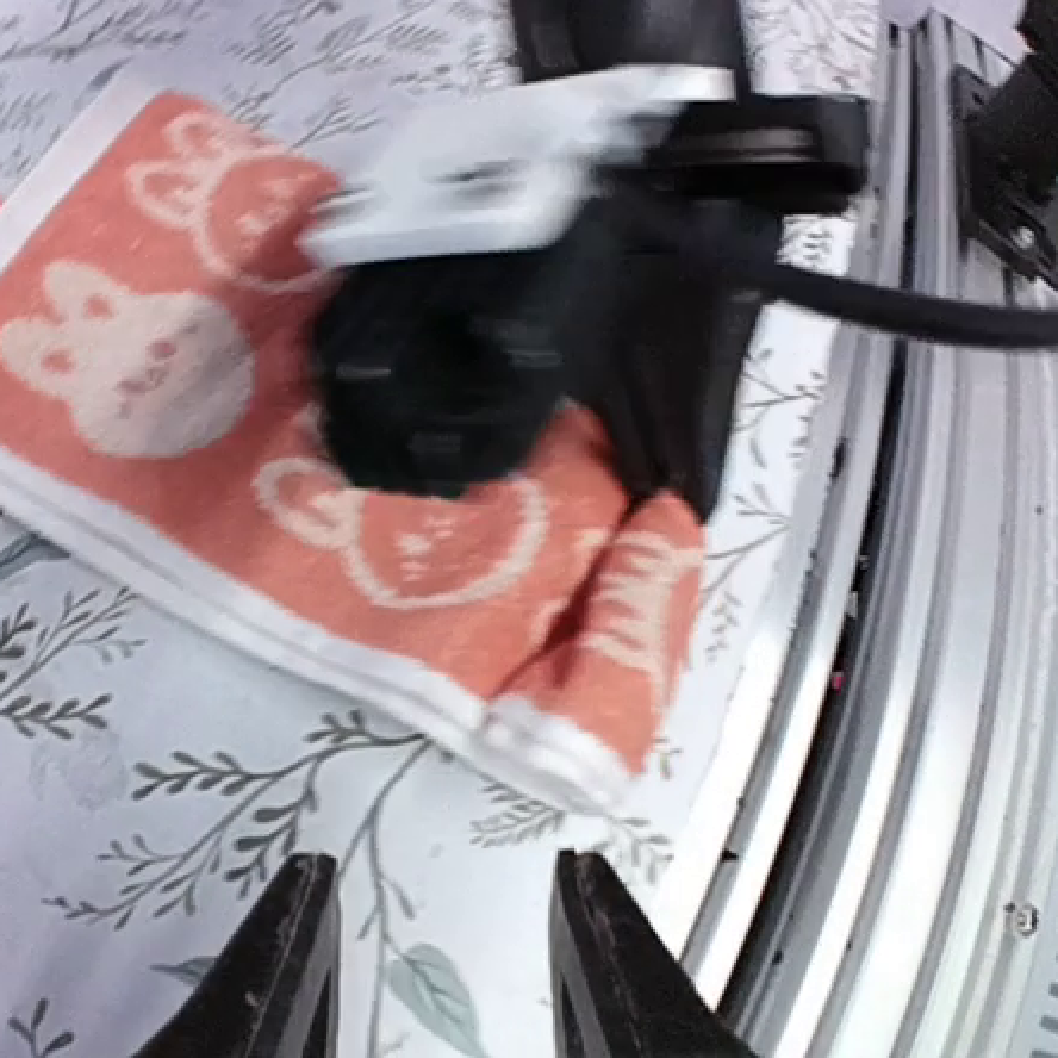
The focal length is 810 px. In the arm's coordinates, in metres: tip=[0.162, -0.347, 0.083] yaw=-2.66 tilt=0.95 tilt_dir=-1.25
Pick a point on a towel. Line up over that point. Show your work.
Towel: at (98, 365)
Spot straight below the gripper: (369, 879)
Gap right in the picture: about -0.074 m
Gap up in the picture: about 0.114 m
Picture right, in the arm's axes = (cos(yaw), sin(yaw)) = (cos(-2.66), sin(-2.66)) = (-0.886, -0.463)
Picture up, in the arm's axes = (-sin(yaw), cos(yaw)) = (0.463, -0.886)
Move = gap right * picture right + gap up * picture up = -0.074 * (-0.886, -0.463) + 0.114 * (0.463, -0.886) = (0.118, -0.067) m
New position = tip + move = (0.162, -0.347) + (0.118, -0.067) = (0.280, -0.414) m
Length of the move = sqrt(0.118^2 + (-0.067)^2) = 0.136 m
Lined up already (within 0.02 m)? 0.136 >= 0.02, so no
